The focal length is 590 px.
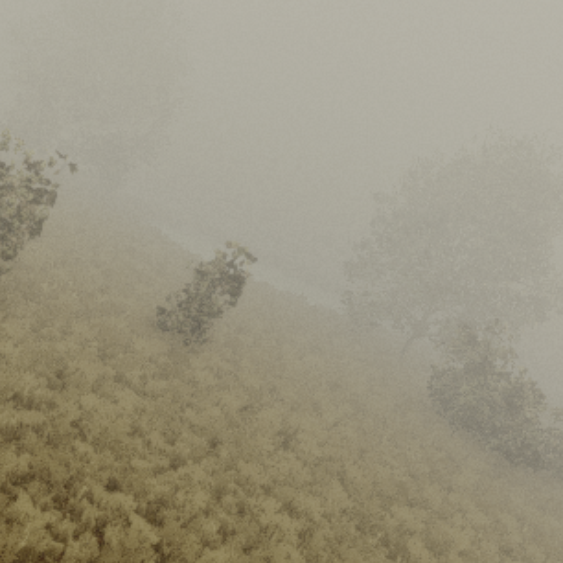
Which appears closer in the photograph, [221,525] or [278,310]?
[221,525]

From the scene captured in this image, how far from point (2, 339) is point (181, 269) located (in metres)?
21.4

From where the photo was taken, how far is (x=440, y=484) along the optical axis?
1686cm

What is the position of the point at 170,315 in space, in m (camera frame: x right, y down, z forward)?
(-3.30, 1.01, 16.83)

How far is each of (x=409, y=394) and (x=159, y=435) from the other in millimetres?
19336

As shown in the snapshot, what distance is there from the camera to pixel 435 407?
90.7 ft

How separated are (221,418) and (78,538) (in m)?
5.16

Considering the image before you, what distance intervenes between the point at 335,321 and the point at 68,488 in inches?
1311

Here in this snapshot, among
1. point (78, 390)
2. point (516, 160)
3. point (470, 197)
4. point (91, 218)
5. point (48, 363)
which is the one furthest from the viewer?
point (470, 197)

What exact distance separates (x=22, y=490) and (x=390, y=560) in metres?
7.03

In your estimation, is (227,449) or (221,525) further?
(227,449)

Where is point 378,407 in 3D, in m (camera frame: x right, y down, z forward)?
(3.17, 4.36, 20.84)

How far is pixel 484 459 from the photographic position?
22.0 meters

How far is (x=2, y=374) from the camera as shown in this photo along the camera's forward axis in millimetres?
8968

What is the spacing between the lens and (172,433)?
36.4 ft

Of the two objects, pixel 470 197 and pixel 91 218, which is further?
pixel 470 197

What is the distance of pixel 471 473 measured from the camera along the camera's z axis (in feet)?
60.1

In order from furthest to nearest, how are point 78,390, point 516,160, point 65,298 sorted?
1. point 516,160
2. point 65,298
3. point 78,390

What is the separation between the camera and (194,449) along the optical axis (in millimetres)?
10788
